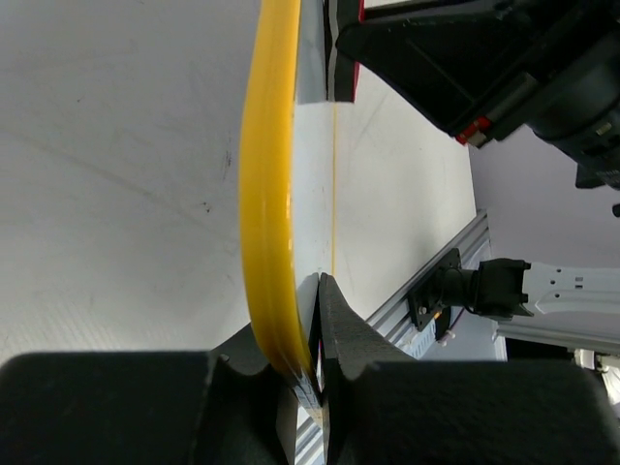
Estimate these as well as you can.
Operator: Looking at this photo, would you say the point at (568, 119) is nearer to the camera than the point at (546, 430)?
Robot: No
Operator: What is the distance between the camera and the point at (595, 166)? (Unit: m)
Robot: 0.223 m
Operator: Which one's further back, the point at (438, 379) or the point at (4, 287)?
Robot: The point at (4, 287)
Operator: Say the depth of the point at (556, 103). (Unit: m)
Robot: 0.192 m
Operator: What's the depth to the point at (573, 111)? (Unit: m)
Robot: 0.196 m
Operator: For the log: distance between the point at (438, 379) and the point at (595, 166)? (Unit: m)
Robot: 0.253 m
